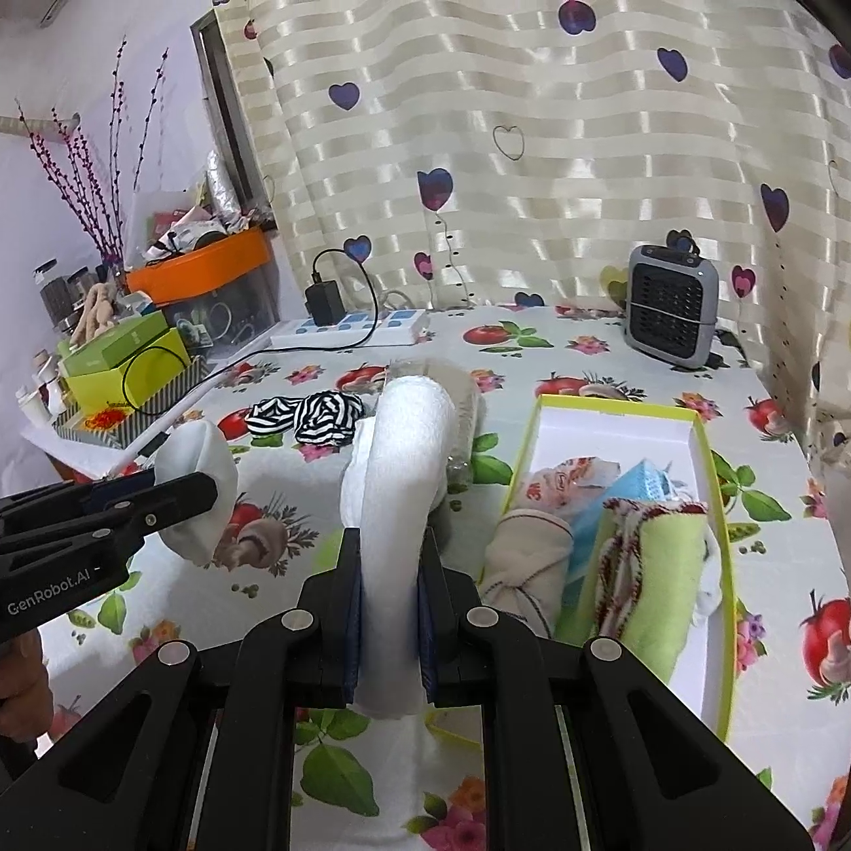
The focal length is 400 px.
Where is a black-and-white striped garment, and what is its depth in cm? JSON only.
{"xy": [325, 417], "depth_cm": 40.0}
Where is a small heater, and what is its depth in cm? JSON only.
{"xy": [674, 288], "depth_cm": 33.4}
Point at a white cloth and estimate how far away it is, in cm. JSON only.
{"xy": [529, 550], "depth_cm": 18.9}
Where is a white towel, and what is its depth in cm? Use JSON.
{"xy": [412, 427], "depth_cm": 10.8}
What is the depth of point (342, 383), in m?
0.501
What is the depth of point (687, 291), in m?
0.321
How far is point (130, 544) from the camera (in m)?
0.123
